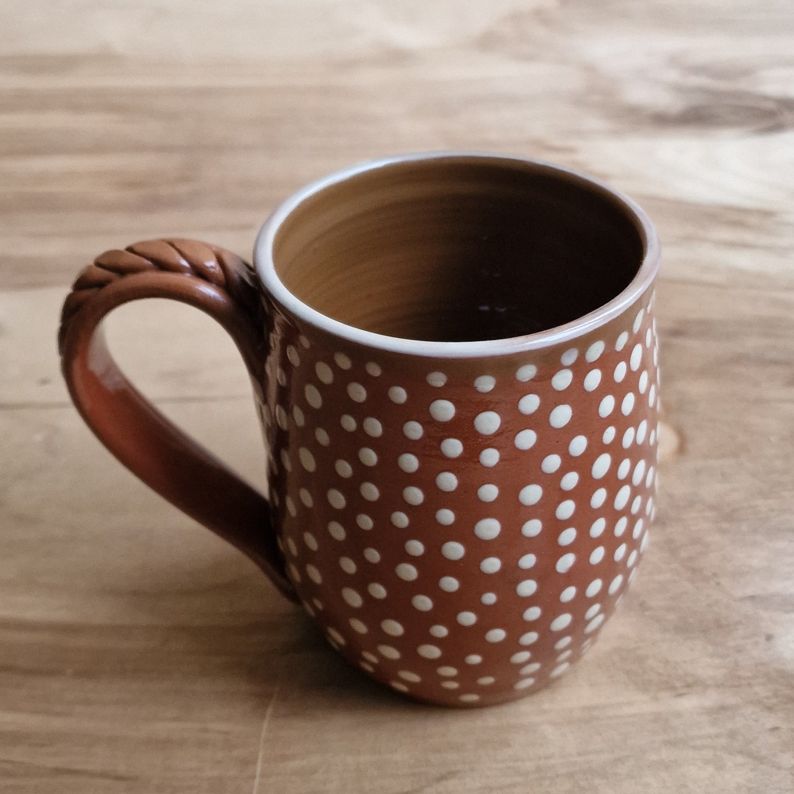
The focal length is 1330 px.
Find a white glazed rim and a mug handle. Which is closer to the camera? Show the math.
White glazed rim: pixel (479, 344), depth ≈ 25.5 cm
Mug handle: pixel (140, 417), depth ≈ 31.3 cm
Depths: 25.5 < 31.3
Closer to the camera: white glazed rim
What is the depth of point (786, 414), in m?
0.401
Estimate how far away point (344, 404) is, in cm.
26.7
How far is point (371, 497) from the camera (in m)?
0.272
